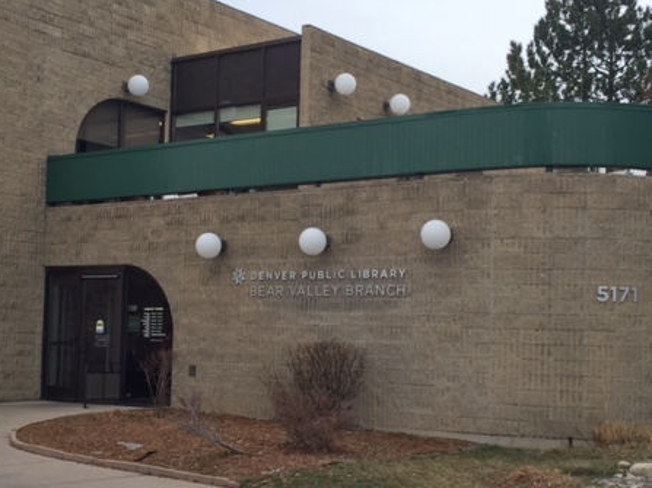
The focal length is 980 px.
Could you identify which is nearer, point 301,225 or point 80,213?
point 301,225

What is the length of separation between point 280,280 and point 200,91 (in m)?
7.99

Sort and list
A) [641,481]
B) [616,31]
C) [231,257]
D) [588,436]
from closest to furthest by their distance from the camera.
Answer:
[641,481] → [588,436] → [231,257] → [616,31]

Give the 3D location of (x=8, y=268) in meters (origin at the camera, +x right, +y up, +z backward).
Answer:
(-6.52, -0.51, -19.94)

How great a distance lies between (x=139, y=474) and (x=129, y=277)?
27.1 ft

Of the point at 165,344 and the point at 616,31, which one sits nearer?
the point at 165,344

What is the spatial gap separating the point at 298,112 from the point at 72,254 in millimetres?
5740

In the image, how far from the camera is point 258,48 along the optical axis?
22316 mm

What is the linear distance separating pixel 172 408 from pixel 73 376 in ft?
11.6

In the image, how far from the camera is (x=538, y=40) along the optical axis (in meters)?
40.1

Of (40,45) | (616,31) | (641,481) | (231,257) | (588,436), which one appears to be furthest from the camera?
(616,31)

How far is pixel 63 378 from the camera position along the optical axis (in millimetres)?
20300

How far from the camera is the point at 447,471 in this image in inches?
470

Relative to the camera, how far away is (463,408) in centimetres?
1482

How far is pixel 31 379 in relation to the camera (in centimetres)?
2018

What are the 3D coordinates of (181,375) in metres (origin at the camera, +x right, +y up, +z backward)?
(-2.66, -2.42, -17.93)

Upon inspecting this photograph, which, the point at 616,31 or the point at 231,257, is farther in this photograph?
the point at 616,31

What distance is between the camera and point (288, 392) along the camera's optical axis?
46.6ft

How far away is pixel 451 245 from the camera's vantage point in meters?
15.2

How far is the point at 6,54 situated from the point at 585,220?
482 inches

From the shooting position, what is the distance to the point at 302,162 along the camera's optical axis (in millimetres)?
17087

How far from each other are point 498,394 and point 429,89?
41.1 feet

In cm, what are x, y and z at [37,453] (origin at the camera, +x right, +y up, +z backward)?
(-389, -283, -1303)
